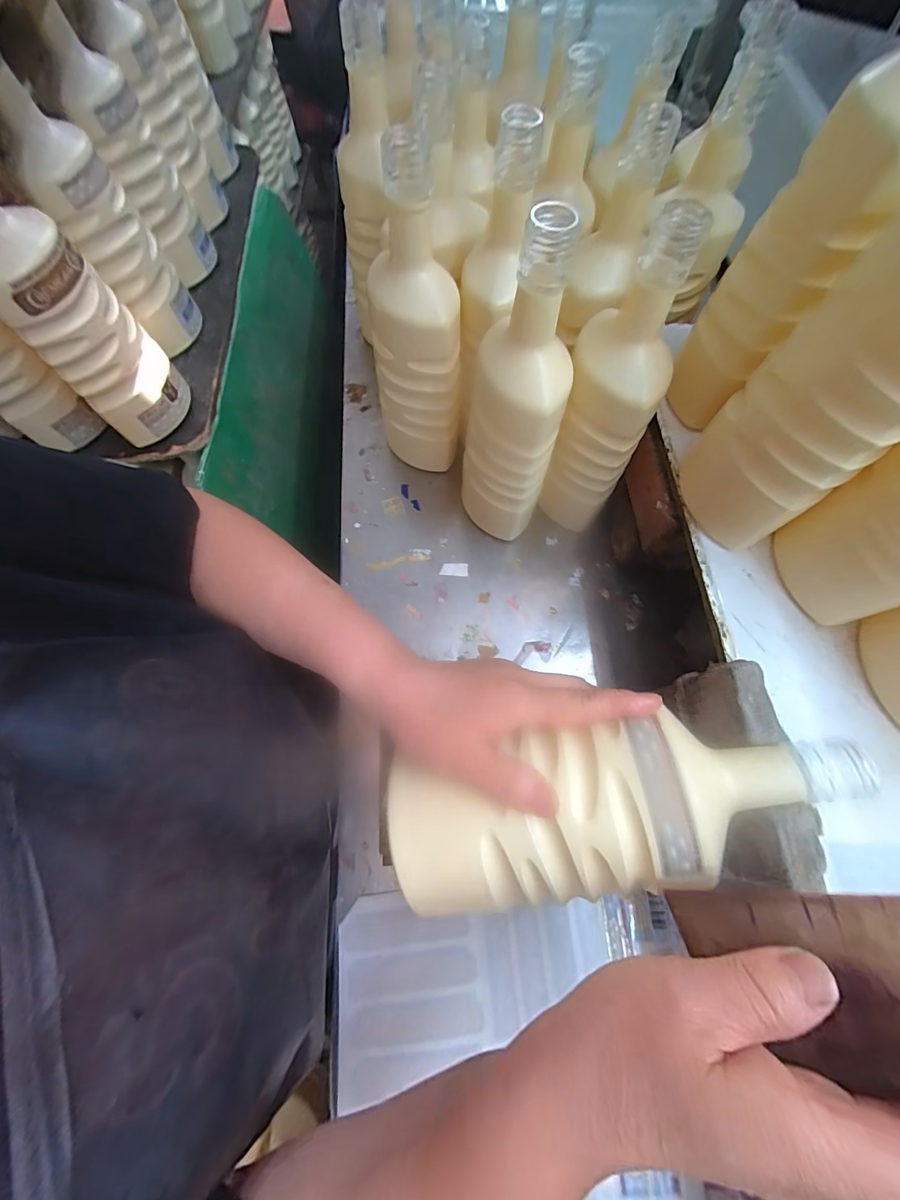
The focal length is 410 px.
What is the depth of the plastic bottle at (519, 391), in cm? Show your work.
Edge pixels: (558, 200), (491, 537)
Physical span ~ 28.1 cm
Apparent span = sqrt((558 - 491)**2 + (537 - 200)**2) = 344 px
Distance = focal length * physical span / apparent span = 410 * 28.1 / 344 = 33.5 cm
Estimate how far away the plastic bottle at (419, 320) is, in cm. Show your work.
Edge pixels: (411, 124), (411, 467)
Physical span ~ 30.2 cm
Apparent span = 467 - 124 = 343 px
Distance = focal length * physical span / apparent span = 410 * 30.2 / 343 = 36.1 cm
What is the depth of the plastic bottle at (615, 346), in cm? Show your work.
Edge pixels: (669, 204), (582, 531)
Physical span ~ 28.0 cm
Apparent span = sqrt((669 - 582)**2 + (531 - 204)**2) = 338 px
Distance = focal length * physical span / apparent span = 410 * 28.0 / 338 = 34.0 cm
